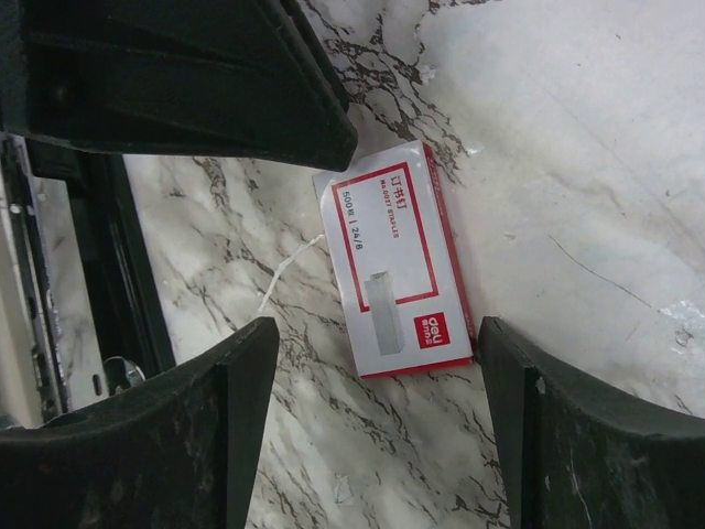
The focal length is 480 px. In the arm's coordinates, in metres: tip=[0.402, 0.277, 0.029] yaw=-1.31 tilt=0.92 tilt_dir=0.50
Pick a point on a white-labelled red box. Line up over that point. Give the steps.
White-labelled red box: at (389, 234)
Where the gripper would land: (387, 325)
Error right in the picture ≈ 0.002 m
Error up in the picture ≈ 0.030 m
Picture right, in the arm's axes = (cos(yaw), sin(yaw)) = (cos(-1.31), sin(-1.31)) = (0.258, -0.966)
Picture up, in the arm's axes = (-sin(yaw), cos(yaw)) = (0.966, 0.258)
Move = error right × picture right + error up × picture up = 0.002 × (0.258, -0.966) + 0.030 × (0.966, 0.258) = (0.029, 0.006) m
Goal = tip + move = (0.402, 0.277) + (0.029, 0.006) = (0.431, 0.283) m
Length of the move = √(0.029² + 0.006²) = 0.030 m
Lined up already (within 0.02 m)? 0.030 ≥ 0.02, so no
